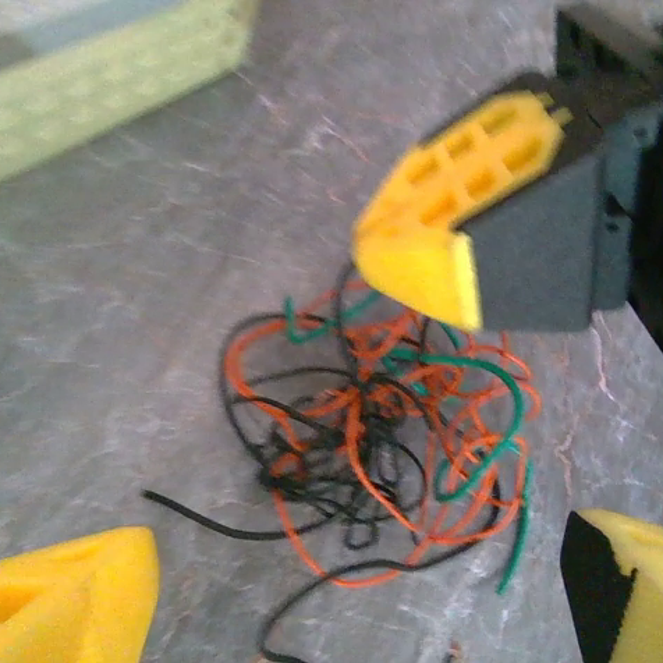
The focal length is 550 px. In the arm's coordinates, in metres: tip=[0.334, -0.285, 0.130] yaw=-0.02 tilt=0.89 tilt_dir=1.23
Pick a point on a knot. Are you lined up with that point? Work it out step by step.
Knot: pixel (379, 432)
Where the gripper would land if lowered vertically: (243, 546)
Gap right in the picture ~ 0.052 m
Gap up in the picture ~ 0.044 m
Picture right, in the arm's axes = (cos(yaw), sin(yaw)) = (cos(-0.02), sin(-0.02)) = (1.000, -0.020)
Picture up, in the arm's axes = (-sin(yaw), cos(yaw)) = (0.020, 1.000)
Move = gap right * picture right + gap up * picture up = 0.052 * (1.000, -0.020) + 0.044 * (0.020, 1.000) = (0.053, 0.043) m
Goal = tip + move = (0.334, -0.285) + (0.053, 0.043) = (0.387, -0.242) m
Distance to move = sqrt(0.053**2 + 0.043**2) = 0.068 m
Lined up (within 0.02 m)? 0.068 >= 0.02, so no
